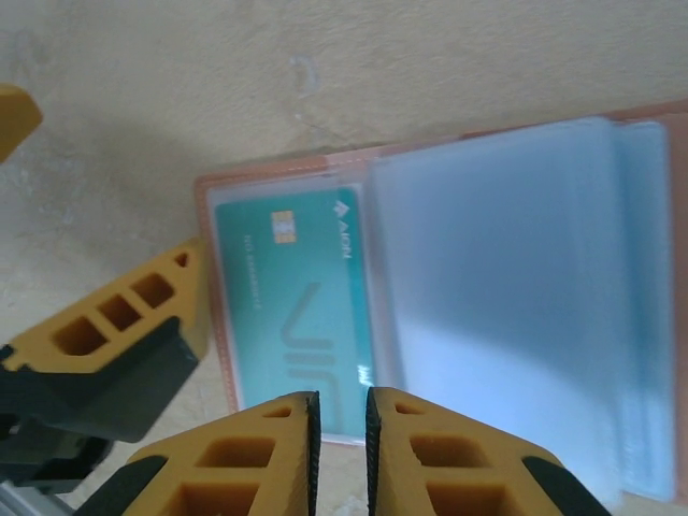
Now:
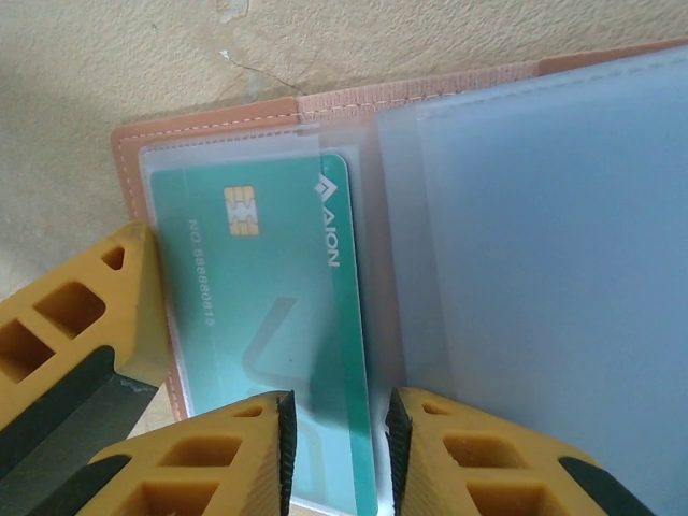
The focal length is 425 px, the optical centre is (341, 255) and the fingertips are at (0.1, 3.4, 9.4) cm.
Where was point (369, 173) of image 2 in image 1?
[369, 199]
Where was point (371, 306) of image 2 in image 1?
[373, 285]
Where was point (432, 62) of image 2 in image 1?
[429, 128]
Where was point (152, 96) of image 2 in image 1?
[243, 140]
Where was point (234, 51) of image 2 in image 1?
[305, 115]
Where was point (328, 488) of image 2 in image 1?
[344, 418]
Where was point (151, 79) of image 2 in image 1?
[244, 129]
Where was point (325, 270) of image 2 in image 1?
[341, 261]
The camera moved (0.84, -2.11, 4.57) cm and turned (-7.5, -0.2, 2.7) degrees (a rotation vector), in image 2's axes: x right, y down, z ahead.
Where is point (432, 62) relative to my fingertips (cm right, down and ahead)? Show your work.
Match in image 1: (429, 128)
Lens distortion: small
Without the rotation = (429, 128) rotated by (7.5, 0.2, -2.7) degrees = (427, 60)
Disparity in x = 427 − 432 = -5 px, too small to triangulate
Depth by eye ≈ 7.5 cm
Right of the camera = (x − centre x) × depth ÷ focal length = (432 − 341) × 7.5 ÷ 425 = 1.6 cm
Down from the camera = (y − centre y) × depth ÷ focal length = (62 − 255) × 7.5 ÷ 425 = -3.4 cm
Offset = (right, down, depth) − fingertips = (1.6, -3.4, 7.5) − (0.1, 3.4, 9.4) = (1.5, -6.8, -1.9) cm
Would the fingertips close on that exact spot? no
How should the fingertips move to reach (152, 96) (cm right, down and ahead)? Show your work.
Match in image 1: (243, 140)
Lens distortion: small
Without the rotation = (243, 140) rotated by (7.5, 0.2, -2.7) degrees = (233, 83)
Disparity in x = 233 − 152 = 81 px
Pixels from centre = 233 − 341 = -108 px
Depth = (focal length × move right − pixels from centre × move ahead) ÷ disparity = (425 × 0.84 − (-108) × 4.57) ÷ 81 = (357 − (-493.56)) ÷ 81 = 850.56 ÷ 81 = 10.5 cm
Right of the camera = (x − centre x) × depth ÷ focal length = (152 − 341) × 10.5 ÷ 425 = -4.7 cm
Down from the camera = (y − centre y) × depth ÷ focal length = (96 − 255) × 10.5 ÷ 425 = -3.9 cm
Offset = (right, down, depth) − fingertips = (-4.7, -3.9, 10.5) − (0.1, 3.4, 9.4) = (-4.8, -7.3, 1.1) cm
Would the fingertips close on that exact spot? no
